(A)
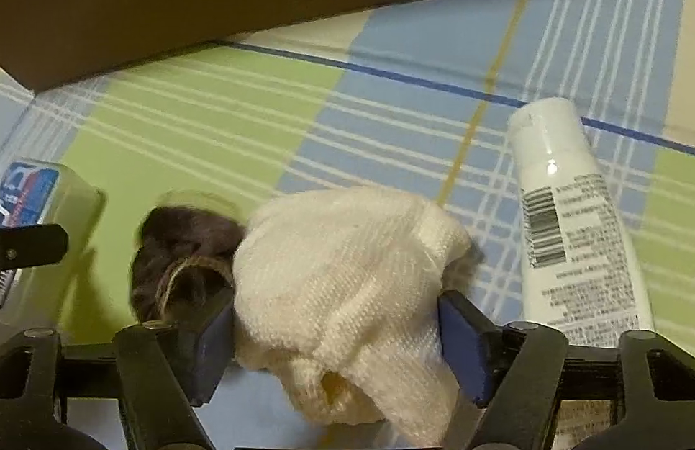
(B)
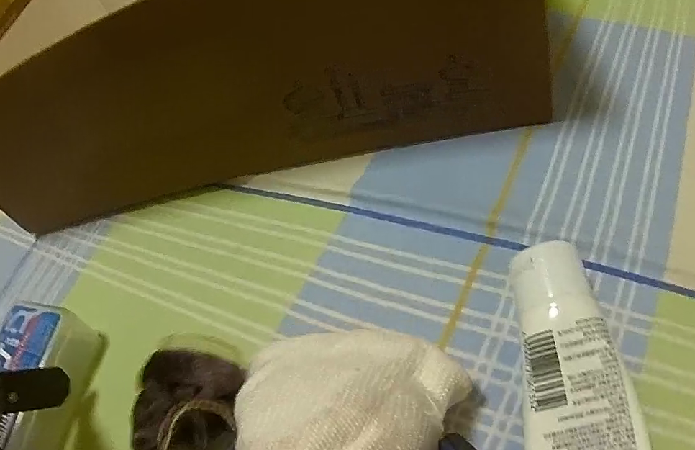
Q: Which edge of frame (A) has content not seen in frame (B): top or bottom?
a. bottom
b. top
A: a.
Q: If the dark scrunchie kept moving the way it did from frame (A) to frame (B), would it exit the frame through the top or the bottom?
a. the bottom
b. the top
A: a.
